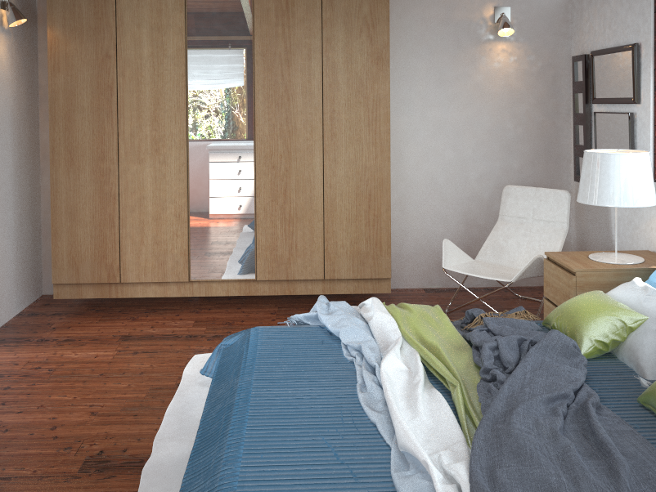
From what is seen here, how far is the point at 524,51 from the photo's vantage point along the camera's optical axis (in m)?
5.12

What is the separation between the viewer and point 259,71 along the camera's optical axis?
4.48 metres

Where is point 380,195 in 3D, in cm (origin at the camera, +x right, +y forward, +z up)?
(34, 467, 33)

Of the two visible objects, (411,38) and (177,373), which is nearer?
(177,373)

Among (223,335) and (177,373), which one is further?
(223,335)

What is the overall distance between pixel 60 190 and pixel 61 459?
212 cm

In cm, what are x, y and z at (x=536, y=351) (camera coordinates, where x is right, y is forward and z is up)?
(75, 266, -37)

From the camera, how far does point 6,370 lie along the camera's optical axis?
384cm

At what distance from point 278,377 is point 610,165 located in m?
2.07

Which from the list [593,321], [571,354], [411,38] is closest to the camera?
[571,354]

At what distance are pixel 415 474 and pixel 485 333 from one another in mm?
1058

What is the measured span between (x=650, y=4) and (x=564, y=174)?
5.26 feet

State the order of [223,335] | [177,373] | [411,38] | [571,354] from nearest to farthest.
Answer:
[571,354] < [177,373] < [223,335] < [411,38]

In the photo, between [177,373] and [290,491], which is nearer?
[290,491]

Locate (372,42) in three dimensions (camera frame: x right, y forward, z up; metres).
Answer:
(0.29, 4.47, 1.30)

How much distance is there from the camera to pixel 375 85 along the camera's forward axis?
14.9ft

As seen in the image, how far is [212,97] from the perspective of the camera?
177 inches

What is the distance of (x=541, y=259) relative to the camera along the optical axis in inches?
169

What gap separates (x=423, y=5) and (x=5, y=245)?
3.28 m

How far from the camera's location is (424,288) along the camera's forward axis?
5.41 metres

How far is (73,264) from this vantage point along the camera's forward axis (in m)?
4.66

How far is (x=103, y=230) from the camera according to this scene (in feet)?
15.2

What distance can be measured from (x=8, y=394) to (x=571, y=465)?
267cm
